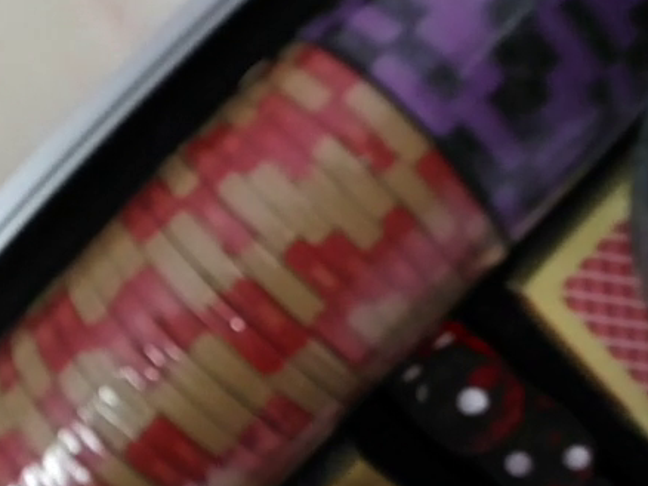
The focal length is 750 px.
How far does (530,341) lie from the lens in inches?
4.29

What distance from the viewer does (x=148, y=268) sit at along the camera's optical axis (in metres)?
0.083

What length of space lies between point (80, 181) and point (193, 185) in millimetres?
16

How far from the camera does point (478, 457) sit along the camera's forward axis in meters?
0.106

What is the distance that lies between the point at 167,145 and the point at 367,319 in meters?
0.034

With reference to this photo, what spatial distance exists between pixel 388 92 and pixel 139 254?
1.29 inches

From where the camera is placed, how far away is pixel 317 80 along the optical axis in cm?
8.5

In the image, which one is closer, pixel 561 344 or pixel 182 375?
pixel 182 375

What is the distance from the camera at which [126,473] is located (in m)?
0.079

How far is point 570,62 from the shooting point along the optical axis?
0.084m

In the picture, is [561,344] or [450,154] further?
[561,344]

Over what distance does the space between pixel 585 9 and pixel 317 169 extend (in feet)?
0.121

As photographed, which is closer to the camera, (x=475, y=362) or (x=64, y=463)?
(x=64, y=463)

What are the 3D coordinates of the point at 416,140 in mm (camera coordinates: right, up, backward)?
(10, 11, -81)

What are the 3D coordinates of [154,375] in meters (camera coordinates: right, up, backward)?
(-0.018, -0.014, -0.080)

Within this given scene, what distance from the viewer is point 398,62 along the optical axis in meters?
0.083

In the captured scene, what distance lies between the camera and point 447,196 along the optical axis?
82 millimetres
